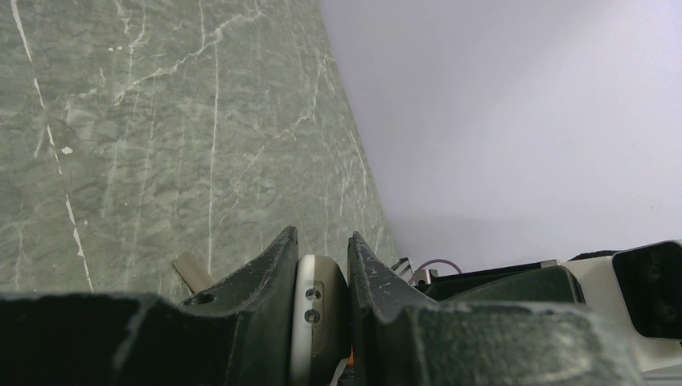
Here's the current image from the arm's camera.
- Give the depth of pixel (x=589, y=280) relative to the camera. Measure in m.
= 0.181
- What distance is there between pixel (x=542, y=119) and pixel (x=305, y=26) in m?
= 0.508
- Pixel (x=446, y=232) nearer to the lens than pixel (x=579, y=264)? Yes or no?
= no
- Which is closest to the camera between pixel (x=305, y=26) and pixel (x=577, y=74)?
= pixel (x=577, y=74)
